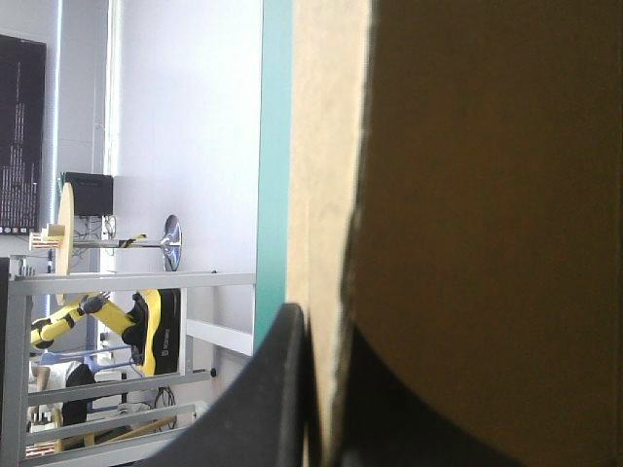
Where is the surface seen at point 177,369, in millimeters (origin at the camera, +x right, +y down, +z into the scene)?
(-670, 825, 2495)

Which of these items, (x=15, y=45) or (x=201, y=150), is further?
(x=15, y=45)

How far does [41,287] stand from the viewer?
1344 mm

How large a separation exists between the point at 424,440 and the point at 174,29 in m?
3.444

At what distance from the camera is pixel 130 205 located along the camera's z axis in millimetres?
3718

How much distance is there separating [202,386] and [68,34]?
11.610 feet

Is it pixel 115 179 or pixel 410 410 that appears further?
pixel 115 179

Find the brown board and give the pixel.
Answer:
(487, 194)

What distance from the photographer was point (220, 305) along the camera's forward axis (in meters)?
2.364

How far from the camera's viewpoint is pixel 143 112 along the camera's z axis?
3.603 meters

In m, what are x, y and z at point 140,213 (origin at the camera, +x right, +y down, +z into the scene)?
(-1.208, 0.029, 3.497)

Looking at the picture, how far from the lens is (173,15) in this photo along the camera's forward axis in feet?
10.511

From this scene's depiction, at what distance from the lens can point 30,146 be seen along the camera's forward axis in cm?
418.8

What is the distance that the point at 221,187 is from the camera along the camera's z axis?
2.449 metres

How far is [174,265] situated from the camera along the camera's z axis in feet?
9.386

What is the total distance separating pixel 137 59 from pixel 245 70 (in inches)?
74.51

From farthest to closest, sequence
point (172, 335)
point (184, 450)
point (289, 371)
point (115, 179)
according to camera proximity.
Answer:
point (115, 179) → point (172, 335) → point (289, 371) → point (184, 450)

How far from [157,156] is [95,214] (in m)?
1.089
